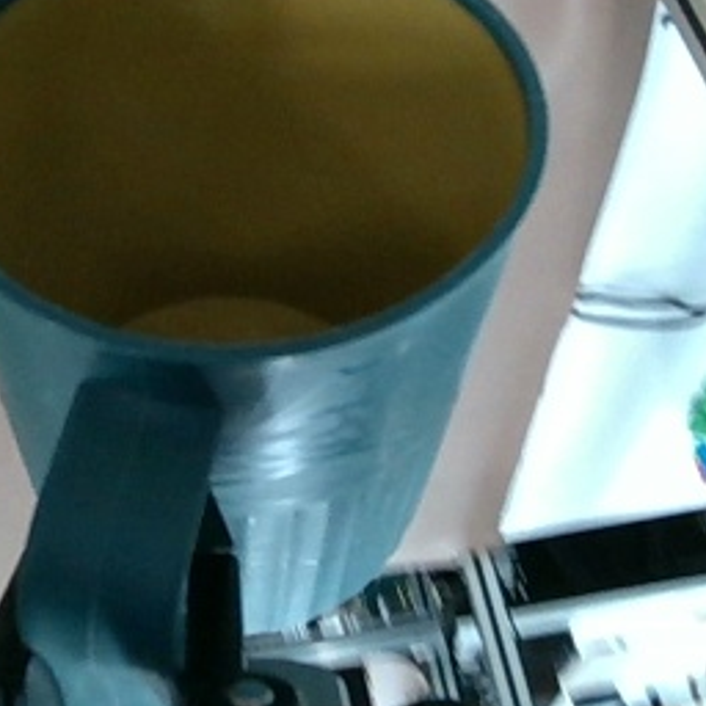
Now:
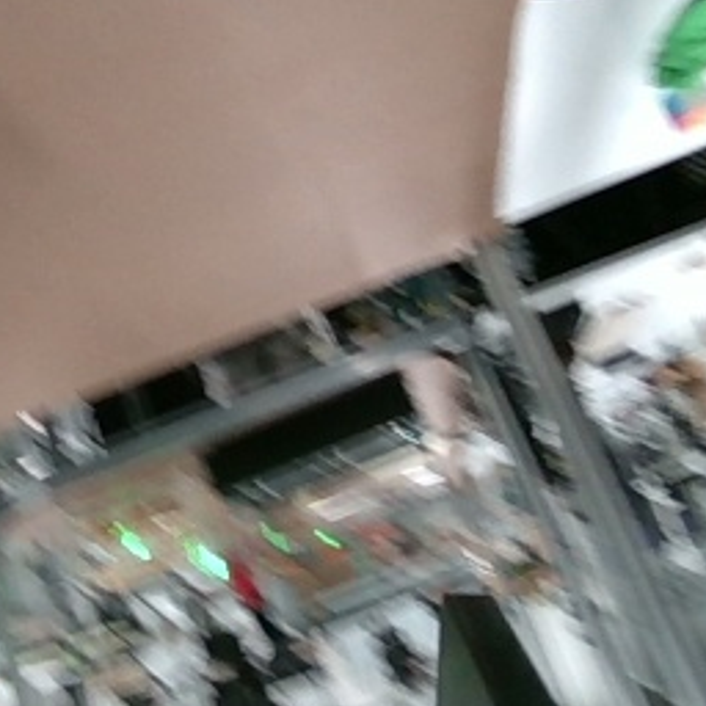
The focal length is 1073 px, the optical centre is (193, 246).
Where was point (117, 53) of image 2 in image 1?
hidden
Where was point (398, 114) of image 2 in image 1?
hidden
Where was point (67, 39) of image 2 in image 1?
hidden
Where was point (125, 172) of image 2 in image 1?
hidden
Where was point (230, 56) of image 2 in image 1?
hidden
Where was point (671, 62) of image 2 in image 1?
out of view
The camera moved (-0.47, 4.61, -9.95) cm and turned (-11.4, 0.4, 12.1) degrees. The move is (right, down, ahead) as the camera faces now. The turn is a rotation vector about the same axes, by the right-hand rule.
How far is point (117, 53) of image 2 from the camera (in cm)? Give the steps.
Match in image 1: hidden, so can't triangulate
Depth by eye ≈ 93.9 cm
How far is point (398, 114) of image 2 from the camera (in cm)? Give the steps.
Match in image 1: hidden, so can't triangulate
Depth by eye ≈ 122.1 cm
